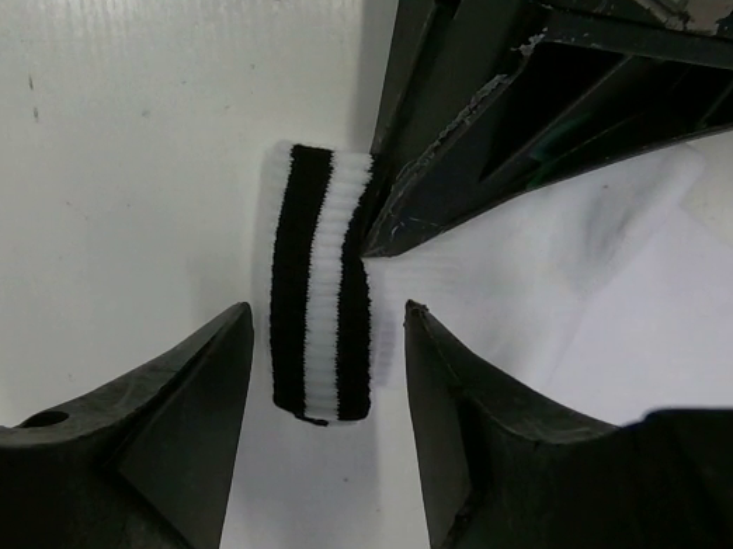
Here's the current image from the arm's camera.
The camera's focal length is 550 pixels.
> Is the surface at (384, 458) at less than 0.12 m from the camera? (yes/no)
no
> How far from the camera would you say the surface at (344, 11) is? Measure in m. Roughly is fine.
0.14 m
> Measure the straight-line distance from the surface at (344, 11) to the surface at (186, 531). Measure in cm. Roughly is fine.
13 cm
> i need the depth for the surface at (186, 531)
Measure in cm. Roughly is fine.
9 cm
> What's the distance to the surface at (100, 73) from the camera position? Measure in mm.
137 mm
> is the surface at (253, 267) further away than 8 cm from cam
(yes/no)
yes
